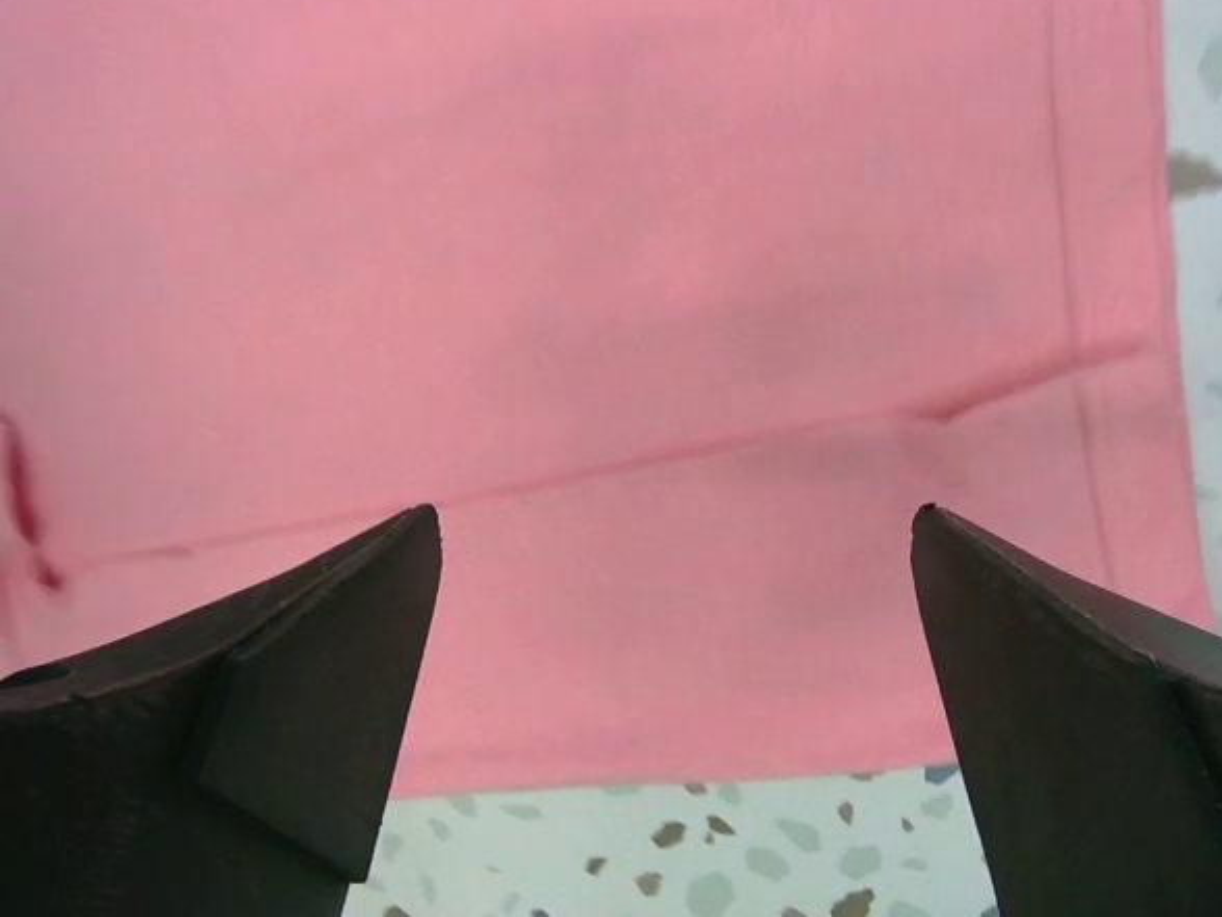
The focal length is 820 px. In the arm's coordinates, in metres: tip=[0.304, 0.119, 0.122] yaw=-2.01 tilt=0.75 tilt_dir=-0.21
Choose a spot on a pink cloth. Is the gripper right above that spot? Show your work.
Pink cloth: at (680, 250)
Spot straight below the gripper: (748, 439)
Gap right in the picture ≈ -0.020 m
Gap up in the picture ≈ 0.057 m
Picture right, in the arm's axes = (cos(yaw), sin(yaw)) = (cos(-2.01), sin(-2.01)) = (-0.425, -0.905)
Picture up, in the arm's axes = (-sin(yaw), cos(yaw)) = (0.905, -0.425)
Move = gap right · picture right + gap up · picture up = -0.020 · (-0.425, -0.905) + 0.057 · (0.905, -0.425) = (0.060, -0.006) m
New position = tip + move = (0.304, 0.119) + (0.060, -0.006) = (0.364, 0.113) m
Distance to move = √(0.060² + (-0.006)²) = 0.060 m
Lined up (within 0.02 m)? 0.060 ≥ 0.02, so no
